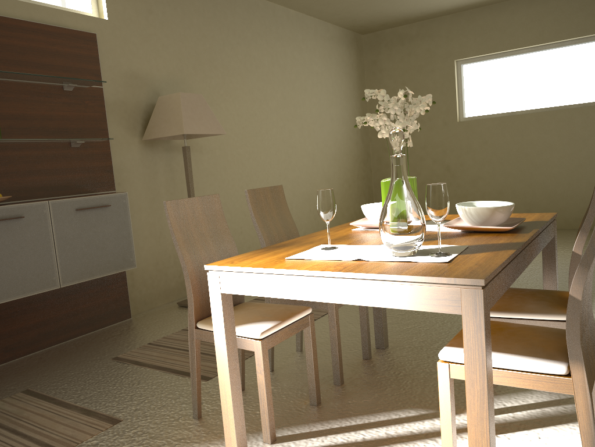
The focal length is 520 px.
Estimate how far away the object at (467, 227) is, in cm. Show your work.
Opposite edges: (443, 224), (518, 225)
Actual size ≈ 31.5 cm
Apparent size = √((518 − 443)² + (225 − 224)²) = 75 px
Depth = focal length × actual size ÷ apparent size = 520 × 31.5 ÷ 75 = 218.4 cm
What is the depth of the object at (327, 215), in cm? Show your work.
Opposite edges: (326, 189), (326, 250)
Actual size ≈ 23.7 cm
Apparent size = 250 − 189 = 61 px
Depth = focal length × actual size ÷ apparent size = 520 × 23.7 ÷ 61 = 202.0 cm
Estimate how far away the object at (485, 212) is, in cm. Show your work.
Opposite edges: (456, 210), (513, 210)
Actual size ≈ 23.8 cm
Apparent size = 513 − 456 = 57 px
Depth = focal length × actual size ÷ apparent size = 520 × 23.8 ÷ 57 = 217.1 cm
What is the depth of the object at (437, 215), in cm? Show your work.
Opposite edges: (437, 182), (439, 257)
Actual size ≈ 24.1 cm
Apparent size = √((439 − 437)² + (257 − 182)²) = 75 px
Depth = focal length × actual size ÷ apparent size = 520 × 24.1 ÷ 75 = 167.1 cm
